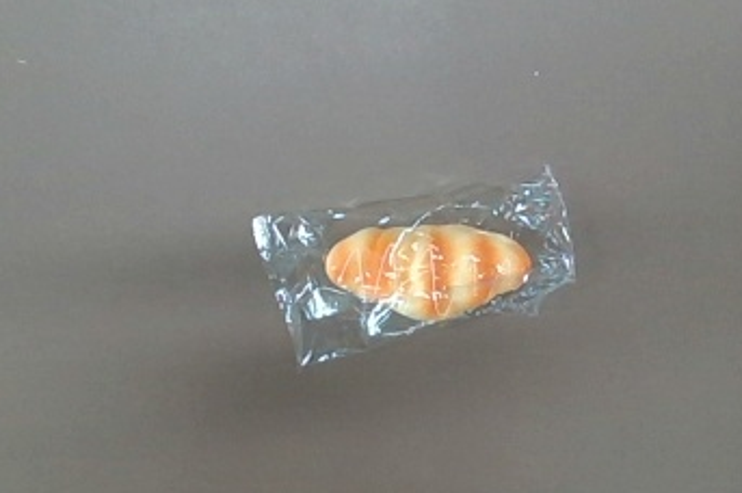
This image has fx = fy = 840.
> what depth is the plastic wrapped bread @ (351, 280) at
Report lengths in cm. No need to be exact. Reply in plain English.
It's 58cm away.
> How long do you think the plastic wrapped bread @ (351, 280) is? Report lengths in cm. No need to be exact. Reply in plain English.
It's 21cm long.
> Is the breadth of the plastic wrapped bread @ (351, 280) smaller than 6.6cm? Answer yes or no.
no
